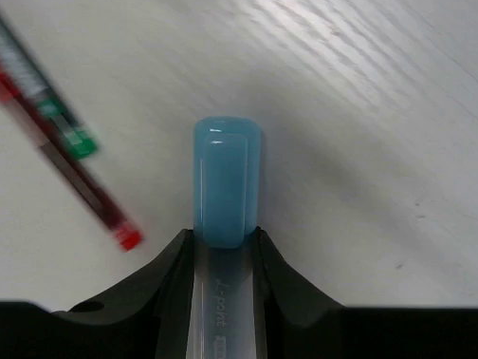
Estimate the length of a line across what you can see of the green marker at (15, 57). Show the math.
Actual size ≈ 1.0 cm
Edge pixels: (3, 67), (24, 51)
Apparent size = √((24 - 3)² + (67 - 51)²) = 26 px
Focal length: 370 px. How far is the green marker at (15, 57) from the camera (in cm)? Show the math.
Depth = focal length · actual size / apparent size = 370 · 1.0 / 26 = 14.2 cm
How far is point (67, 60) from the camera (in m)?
0.145
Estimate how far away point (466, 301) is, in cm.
16.1
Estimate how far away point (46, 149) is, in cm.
15.2
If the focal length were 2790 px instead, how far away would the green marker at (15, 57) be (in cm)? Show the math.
Depth = focal length · actual size / apparent size = 2790 · 1.0 / 26 = 107.3 cm
